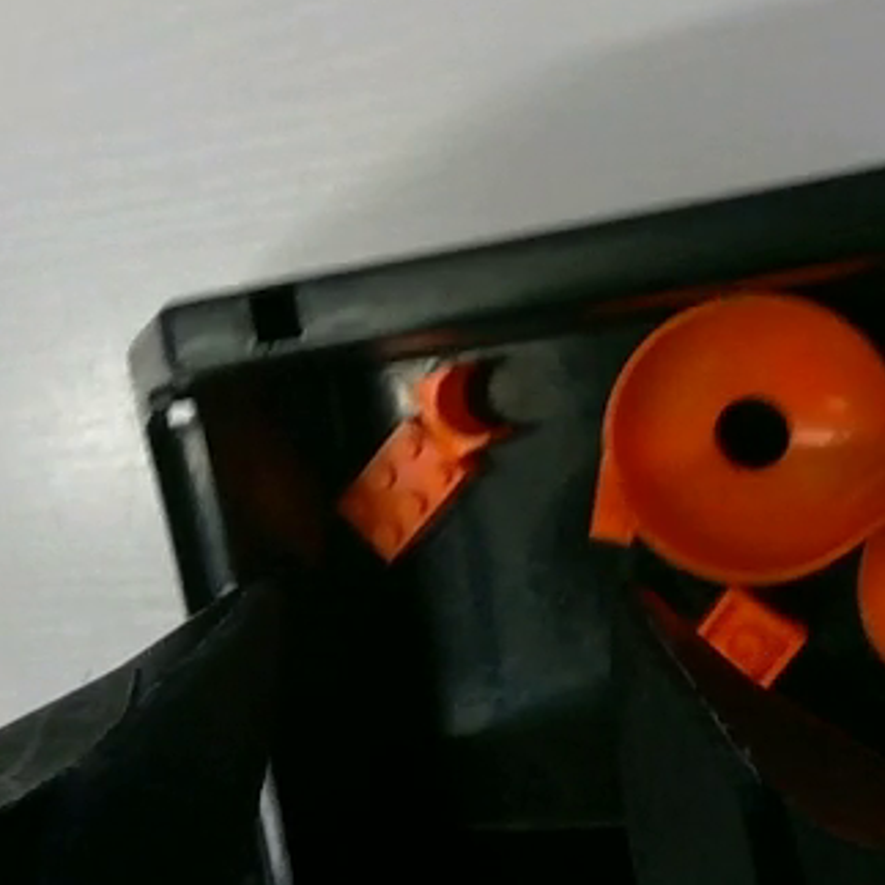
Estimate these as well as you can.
How far must the end effector move forward until its tips are level with the orange lego @ (760,639)? (Unit: centimetres)
=> ~1.9 cm.
what sideways move puts the gripper in line with the orange lego @ (760,639)? (Unit: centimetres)
=> Right by 5.5 cm.
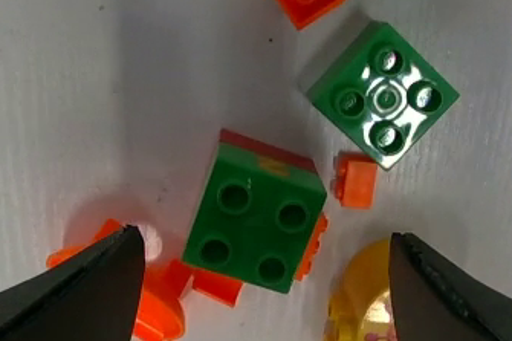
How far must the end effector move forward until its tips are level with the green square brick @ (379,92)? (Unit: centimetres)
=> ~4.6 cm.
what sideways move puts the gripper in line with the green square brick @ (379,92)? (Unit: centimetres)
=> Right by 3.2 cm.
